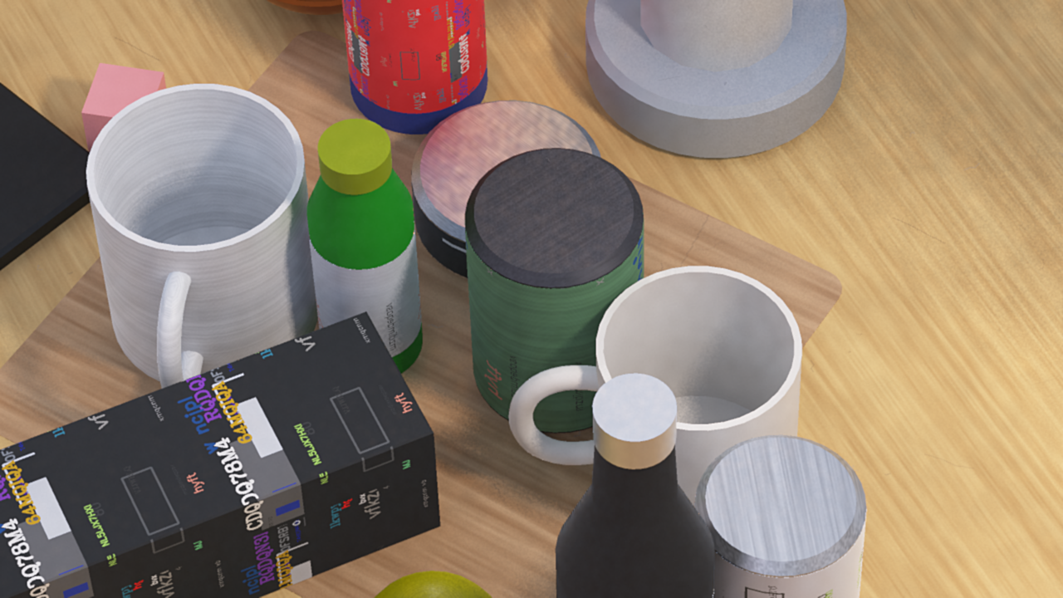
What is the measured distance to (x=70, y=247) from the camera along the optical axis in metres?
1.698

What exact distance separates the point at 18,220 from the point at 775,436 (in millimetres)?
398

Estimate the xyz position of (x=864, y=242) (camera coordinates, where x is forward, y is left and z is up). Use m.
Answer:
(1.690, -0.148, 0.025)

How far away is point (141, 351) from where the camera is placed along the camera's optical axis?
164.2 centimetres

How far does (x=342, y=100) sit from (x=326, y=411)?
0.778 feet

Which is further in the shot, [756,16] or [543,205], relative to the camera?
[756,16]

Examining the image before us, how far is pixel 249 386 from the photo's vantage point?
1.563 meters

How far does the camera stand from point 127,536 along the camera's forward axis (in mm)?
1519

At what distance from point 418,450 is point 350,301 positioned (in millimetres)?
86

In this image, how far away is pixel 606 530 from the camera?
1390mm

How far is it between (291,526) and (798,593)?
0.737 feet

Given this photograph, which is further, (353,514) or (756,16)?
(756,16)

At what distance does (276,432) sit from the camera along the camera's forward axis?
1548mm

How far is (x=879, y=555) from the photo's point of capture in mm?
1588

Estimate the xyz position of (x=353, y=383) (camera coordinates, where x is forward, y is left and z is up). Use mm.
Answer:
(1562, 73, -35)

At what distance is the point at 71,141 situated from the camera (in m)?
1.721
